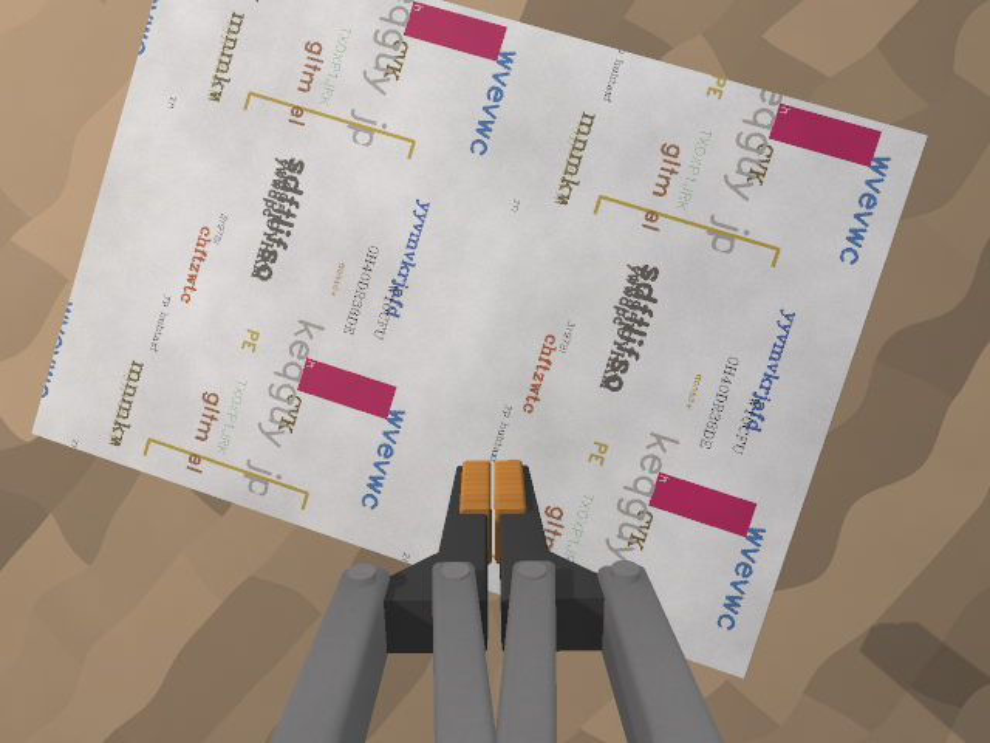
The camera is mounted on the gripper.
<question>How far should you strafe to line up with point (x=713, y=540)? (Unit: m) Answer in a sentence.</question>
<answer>Seen from the wrist camera, point (x=713, y=540) is offset from the fingertips by 0.083 meters to the right.</answer>
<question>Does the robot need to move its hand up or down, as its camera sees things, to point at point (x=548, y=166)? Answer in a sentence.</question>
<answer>Pointing the TCP at point (x=548, y=166) means moving it in the image up.</answer>
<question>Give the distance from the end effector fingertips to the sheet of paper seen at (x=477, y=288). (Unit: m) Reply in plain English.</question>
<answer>Distance from the fingertips to the sheet of paper: 0.139 meters.</answer>
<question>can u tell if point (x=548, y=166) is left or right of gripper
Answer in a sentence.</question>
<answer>To reach point (x=548, y=166), the hand has to go right.</answer>
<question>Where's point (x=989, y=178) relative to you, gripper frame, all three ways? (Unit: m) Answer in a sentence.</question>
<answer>Expressed in the hand's own frame, the displacement to point (x=989, y=178) is 0.179 meters to the right, 0.052 meters up and 0.132 meters forward.</answer>
